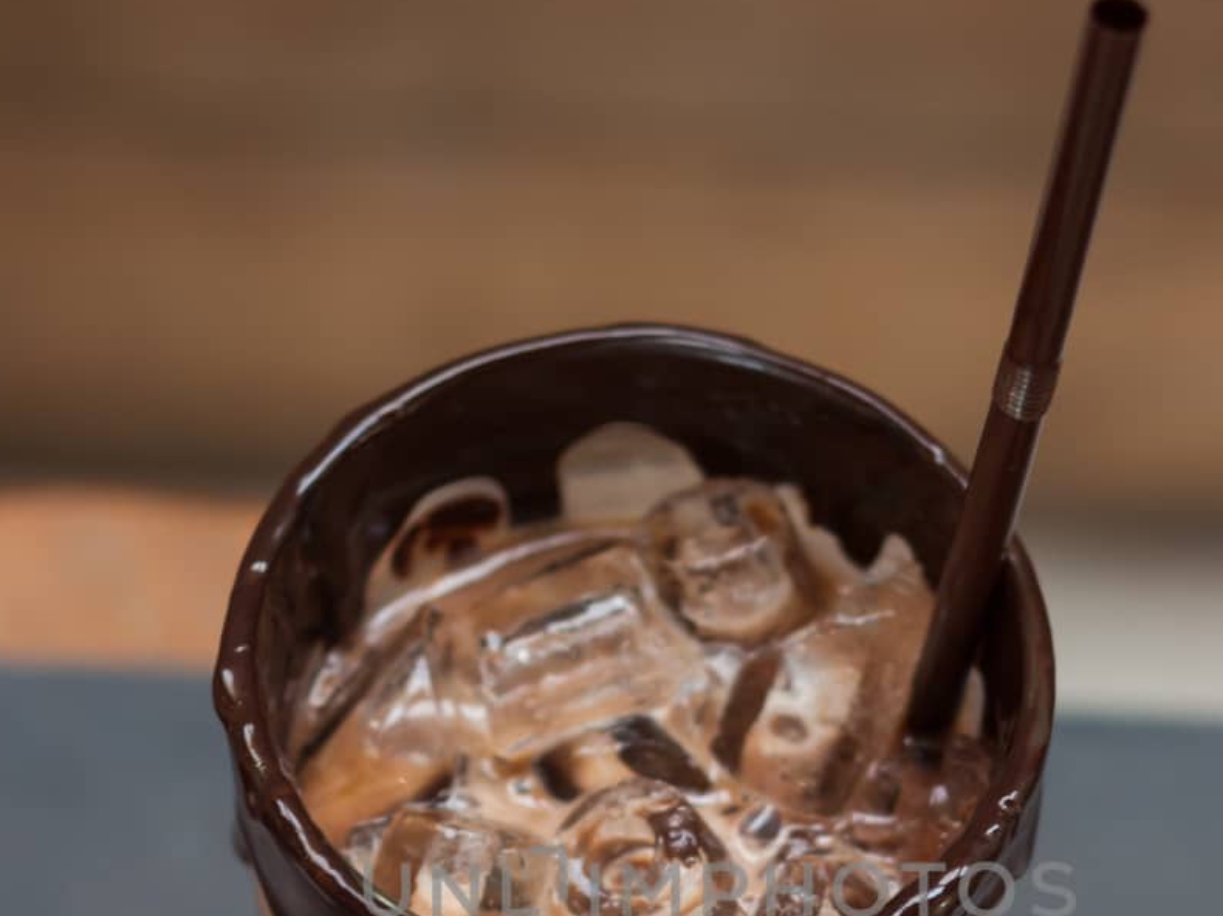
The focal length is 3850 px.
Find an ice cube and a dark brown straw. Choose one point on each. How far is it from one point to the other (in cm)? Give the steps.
Ice cube: pixel (827, 697), depth ≈ 43.9 cm
Dark brown straw: pixel (1027, 358), depth ≈ 38.0 cm
Gap in the image plane ≈ 3.6 cm
Depth gap = 43.9 - 38.0 = 5.9 cm
Distance = √(gap in the image plane² + depth gap²) = √(3.6² + 5.9²) = 6.9 cm
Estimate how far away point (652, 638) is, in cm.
44.8
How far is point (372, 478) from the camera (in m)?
0.428
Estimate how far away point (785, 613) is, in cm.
45.0
